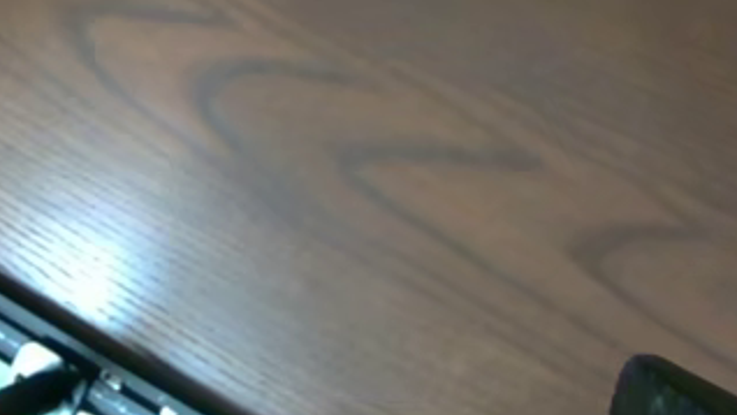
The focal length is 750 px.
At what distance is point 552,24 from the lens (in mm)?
437

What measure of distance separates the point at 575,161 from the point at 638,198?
0.121ft

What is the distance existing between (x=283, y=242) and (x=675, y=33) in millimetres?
243

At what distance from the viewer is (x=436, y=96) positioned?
0.438 m

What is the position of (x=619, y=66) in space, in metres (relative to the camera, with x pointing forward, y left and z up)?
(0.435, -0.135, 0.078)

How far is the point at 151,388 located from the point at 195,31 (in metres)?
0.212

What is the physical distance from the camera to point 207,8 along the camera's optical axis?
442 millimetres

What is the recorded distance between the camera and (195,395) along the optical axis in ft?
1.443

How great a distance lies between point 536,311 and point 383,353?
8.6 centimetres

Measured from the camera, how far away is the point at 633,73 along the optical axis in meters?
0.435

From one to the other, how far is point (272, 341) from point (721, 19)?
0.303 metres

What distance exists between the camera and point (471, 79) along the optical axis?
43.7cm

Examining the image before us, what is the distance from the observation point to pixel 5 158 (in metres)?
0.445

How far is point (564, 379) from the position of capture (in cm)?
43.4

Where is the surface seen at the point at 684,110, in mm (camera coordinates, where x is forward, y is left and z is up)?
(434, -167, 54)

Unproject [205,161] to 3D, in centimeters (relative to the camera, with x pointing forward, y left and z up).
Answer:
(44.1, 9.8, 2.8)

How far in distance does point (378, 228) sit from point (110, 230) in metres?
0.161

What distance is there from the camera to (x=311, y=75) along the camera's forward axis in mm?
440
